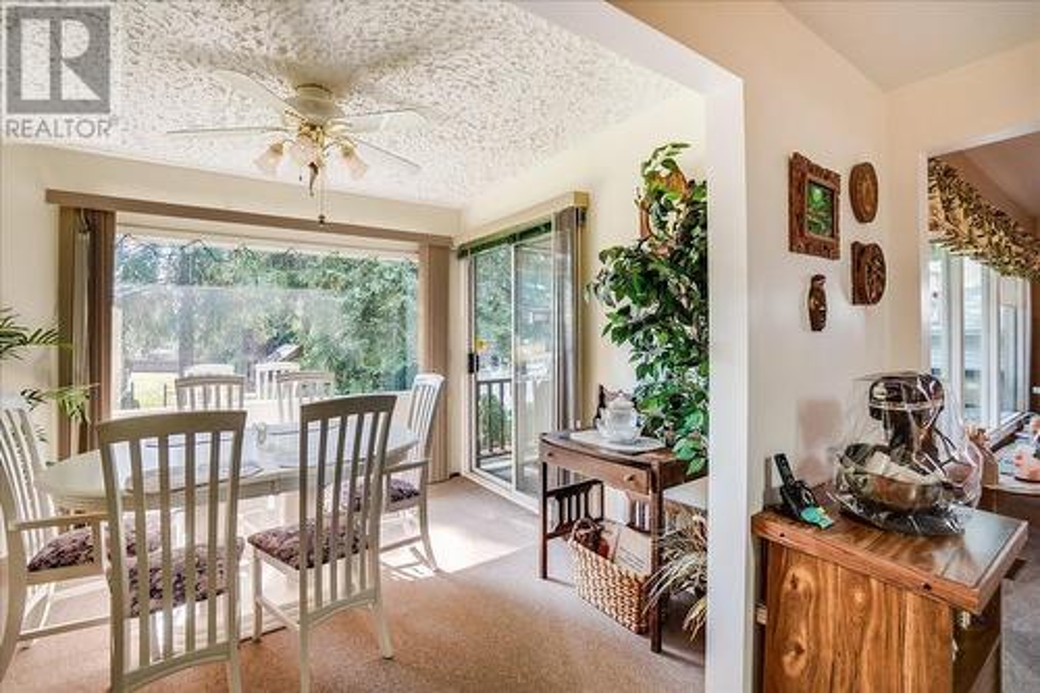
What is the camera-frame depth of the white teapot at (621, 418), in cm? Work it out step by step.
Opposite edges: (619, 393), (619, 443)
Real size across the line of sight: about 24.2 cm
Size in pixels = 443 - 393 = 50 px
Focal length: about 490 px
Depth = focal length * real size / size in pixels = 490 * 24.2 / 50 = 237.2 cm
